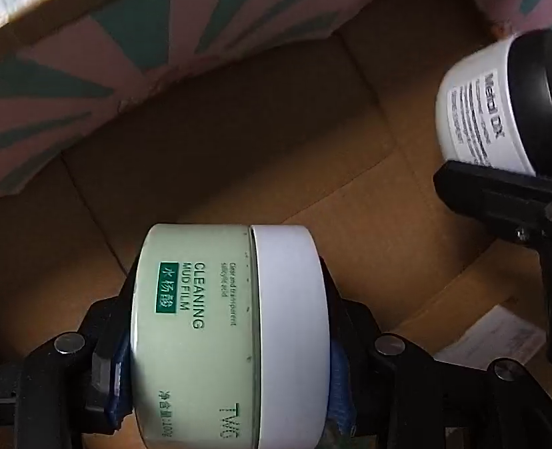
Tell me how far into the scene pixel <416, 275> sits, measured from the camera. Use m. ~0.196 metres
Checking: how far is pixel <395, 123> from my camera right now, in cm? ~18.4 centimetres
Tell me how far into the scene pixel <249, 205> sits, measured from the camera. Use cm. ~17.3 centimetres
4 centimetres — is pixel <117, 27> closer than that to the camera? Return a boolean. False
